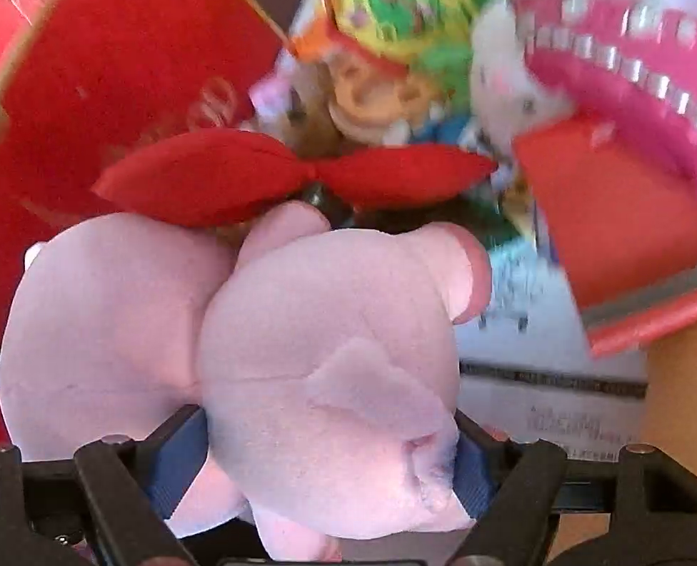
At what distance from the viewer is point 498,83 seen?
194 mm

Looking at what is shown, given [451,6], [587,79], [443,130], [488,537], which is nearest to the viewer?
[488,537]

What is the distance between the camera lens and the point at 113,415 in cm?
14.2

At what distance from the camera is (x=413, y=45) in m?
0.273

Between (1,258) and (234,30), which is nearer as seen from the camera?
(1,258)

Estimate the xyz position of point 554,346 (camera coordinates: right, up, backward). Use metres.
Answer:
(0.102, -0.031, -0.251)

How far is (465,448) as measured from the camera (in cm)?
10.5

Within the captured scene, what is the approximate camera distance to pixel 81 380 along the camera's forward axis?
144 mm

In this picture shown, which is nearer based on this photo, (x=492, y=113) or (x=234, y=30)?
(x=492, y=113)

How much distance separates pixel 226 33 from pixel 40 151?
0.187 m

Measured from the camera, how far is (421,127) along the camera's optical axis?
283 millimetres

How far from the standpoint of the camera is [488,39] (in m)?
0.193

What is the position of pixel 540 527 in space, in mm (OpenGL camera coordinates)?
(27, -34, -66)

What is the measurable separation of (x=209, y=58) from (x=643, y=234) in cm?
35.9

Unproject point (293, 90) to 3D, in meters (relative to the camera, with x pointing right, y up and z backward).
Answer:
(-0.037, 0.132, -0.350)

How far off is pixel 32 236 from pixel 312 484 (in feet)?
0.950

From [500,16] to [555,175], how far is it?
0.246 ft

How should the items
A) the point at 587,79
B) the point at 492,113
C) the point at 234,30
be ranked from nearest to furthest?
1. the point at 587,79
2. the point at 492,113
3. the point at 234,30

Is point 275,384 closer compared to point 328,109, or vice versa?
point 275,384

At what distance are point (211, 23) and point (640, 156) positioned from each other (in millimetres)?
354

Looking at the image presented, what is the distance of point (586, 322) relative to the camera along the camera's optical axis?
0.161 meters

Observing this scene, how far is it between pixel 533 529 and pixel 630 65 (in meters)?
0.130

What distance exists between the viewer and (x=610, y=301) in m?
0.158
